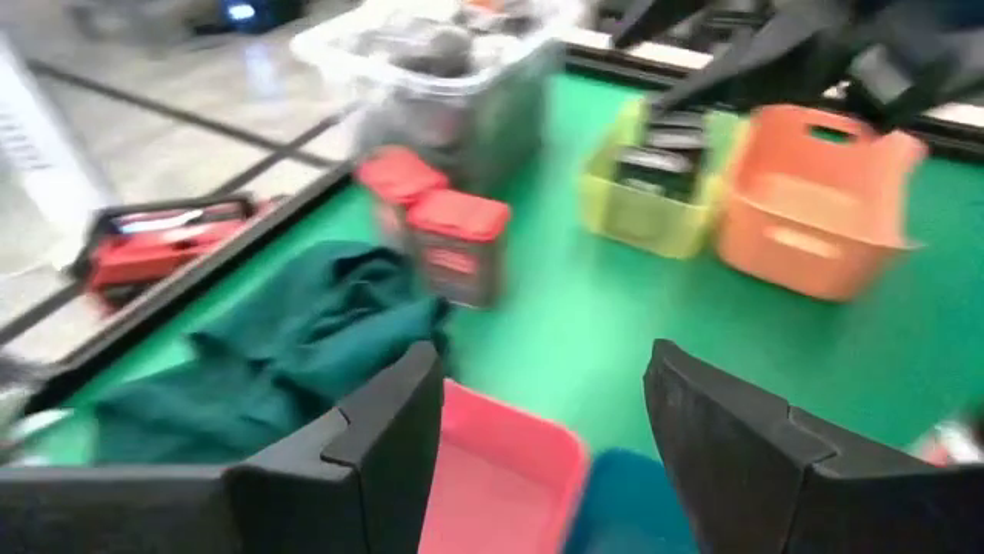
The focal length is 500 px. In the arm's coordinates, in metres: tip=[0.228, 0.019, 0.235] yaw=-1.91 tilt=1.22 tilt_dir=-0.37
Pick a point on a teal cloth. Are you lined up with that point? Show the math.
Teal cloth: pixel (332, 317)
Where the gripper would land if lowered vertically: below the image
Offset right in the image ≈ -0.120 m
Offset up in the image ≈ 0.193 m
Image right, in the arm's axes = (cos(yaw), sin(yaw)) = (cos(-1.91), sin(-1.91)) = (-0.333, -0.943)
Image up, in the arm's axes = (-sin(yaw), cos(yaw)) = (0.943, -0.333)
Move = offset right × image right + offset up × image up = -0.120 × (-0.333, -0.943) + 0.193 × (0.943, -0.333) = (0.222, 0.049) m
Target = tip + move = (0.228, 0.019) + (0.222, 0.049) = (0.450, 0.068) m
Length of the move = √(0.222² + 0.049²) = 0.227 m
Lined up (within 0.02 m)? 0.227 ≥ 0.02, so no
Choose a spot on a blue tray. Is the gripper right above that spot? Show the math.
Blue tray: pixel (631, 520)
Where the gripper would land if lowered vertically: below the image
Offset right in the image ≈ 0.084 m
Offset up in the image ≈ 0.062 m
Image right, in the arm's axes = (cos(yaw), sin(yaw)) = (cos(-1.91), sin(-1.91)) = (-0.333, -0.943)
Image up, in the arm's axes = (-sin(yaw), cos(yaw)) = (0.943, -0.333)
Move = offset right × image right + offset up × image up = 0.084 × (-0.333, -0.943) + 0.062 × (0.943, -0.333) = (0.030, -0.100) m
Target = tip + move = (0.228, 0.019) + (0.030, -0.100) = (0.258, -0.081) m
Length of the move = √(0.030² + (-0.100)²) = 0.104 m
Lined up (within 0.02 m)? 0.104 ≥ 0.02, so no
